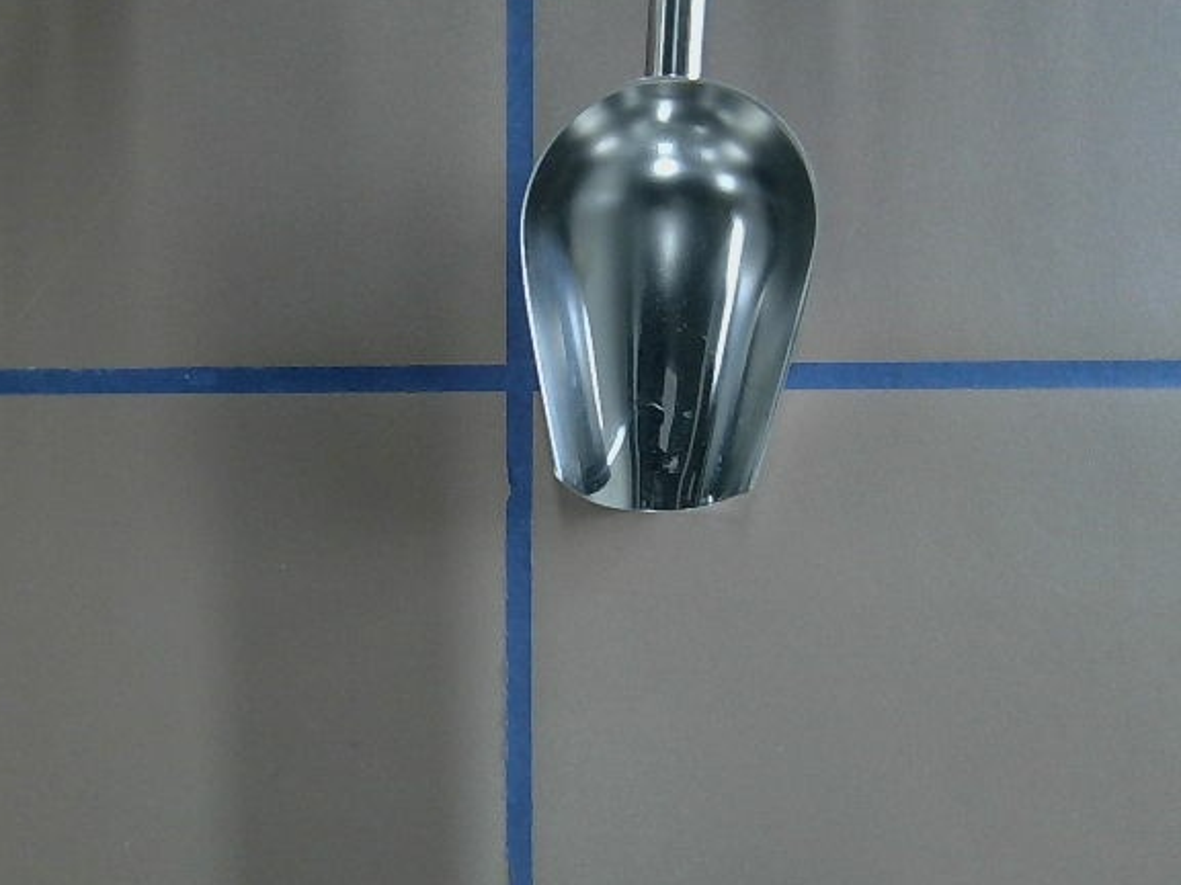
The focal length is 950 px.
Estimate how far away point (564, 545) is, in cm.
35.5
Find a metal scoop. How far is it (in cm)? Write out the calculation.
Pixel: (669, 222)
Opposite edges: (523, 225), (815, 225)
Apparent size = 815 - 523 = 292 px
Physical size: about 9.5 cm
Distance from the camera = focal length * physical size / apparent size = 950 * 9.5 / 292 = 30.9 cm
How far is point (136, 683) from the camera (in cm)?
36.5
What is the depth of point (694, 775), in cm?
35.3
